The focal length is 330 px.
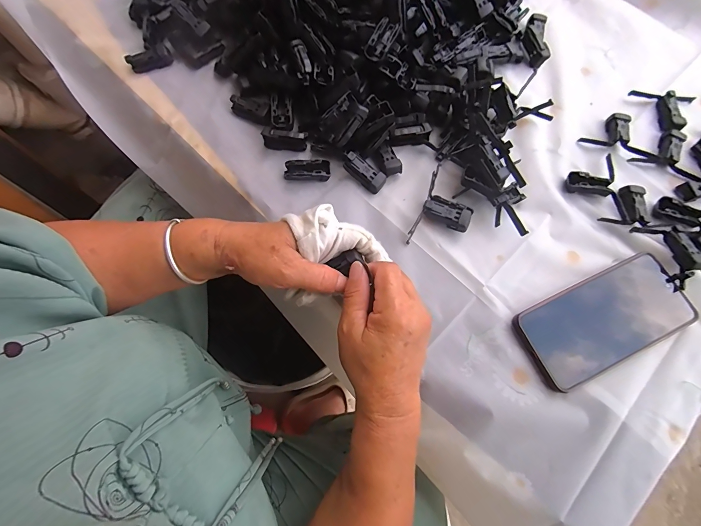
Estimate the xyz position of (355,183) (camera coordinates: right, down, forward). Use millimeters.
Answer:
(6, -86, 358)

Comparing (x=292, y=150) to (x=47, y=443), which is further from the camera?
(x=292, y=150)

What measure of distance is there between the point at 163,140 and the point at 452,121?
0.334m

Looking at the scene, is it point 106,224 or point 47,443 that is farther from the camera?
point 106,224

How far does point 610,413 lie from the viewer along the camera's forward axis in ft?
0.954

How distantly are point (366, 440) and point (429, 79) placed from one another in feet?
1.152

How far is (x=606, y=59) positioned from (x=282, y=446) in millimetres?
630

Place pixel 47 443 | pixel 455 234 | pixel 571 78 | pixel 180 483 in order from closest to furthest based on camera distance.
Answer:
1. pixel 47 443
2. pixel 180 483
3. pixel 455 234
4. pixel 571 78

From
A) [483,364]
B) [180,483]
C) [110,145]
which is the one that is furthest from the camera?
[110,145]

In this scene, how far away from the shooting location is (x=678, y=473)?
78.2 cm

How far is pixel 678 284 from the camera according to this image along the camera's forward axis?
327 mm

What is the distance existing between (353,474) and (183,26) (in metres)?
0.495

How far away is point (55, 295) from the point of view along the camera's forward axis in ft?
0.757

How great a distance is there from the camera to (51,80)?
0.550m

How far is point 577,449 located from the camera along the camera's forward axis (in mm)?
281

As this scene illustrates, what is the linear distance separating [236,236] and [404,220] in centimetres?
16.8

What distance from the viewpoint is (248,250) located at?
0.860ft

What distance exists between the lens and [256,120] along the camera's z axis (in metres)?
0.373

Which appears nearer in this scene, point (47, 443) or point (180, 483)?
point (47, 443)

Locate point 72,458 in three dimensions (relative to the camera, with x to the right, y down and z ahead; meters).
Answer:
(-0.147, 0.103, 0.176)

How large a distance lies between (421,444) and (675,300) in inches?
11.28

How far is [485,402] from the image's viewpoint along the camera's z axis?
0.966ft

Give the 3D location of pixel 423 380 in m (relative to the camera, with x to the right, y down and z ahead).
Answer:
(0.066, 0.106, 0.301)
